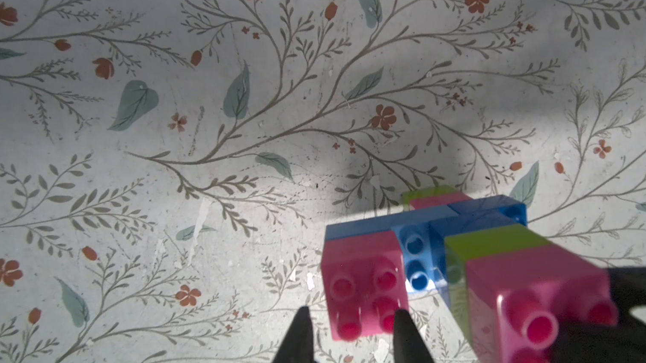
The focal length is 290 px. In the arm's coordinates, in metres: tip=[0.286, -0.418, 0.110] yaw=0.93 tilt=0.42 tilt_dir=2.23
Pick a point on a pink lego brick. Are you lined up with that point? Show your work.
Pink lego brick: at (363, 265)
Where the gripper would land: (358, 302)
Error right in the picture ≈ 0.001 m
Error up in the picture ≈ 0.013 m
Picture right, in the arm's axes = (cos(yaw), sin(yaw)) = (cos(0.93), sin(0.93)) = (0.598, 0.802)
Picture up, in the arm's axes = (-sin(yaw), cos(yaw)) = (-0.802, 0.598)
Move = error right × picture right + error up × picture up = 0.001 × (0.598, 0.802) + 0.013 × (-0.802, 0.598) = (-0.010, 0.009) m
New position = tip + move = (0.286, -0.418) + (-0.010, 0.009) = (0.276, -0.409) m
Distance to move = √((-0.010)² + 0.009²) = 0.013 m
Lined up (within 0.02 m)? 0.013 < 0.02, so yes
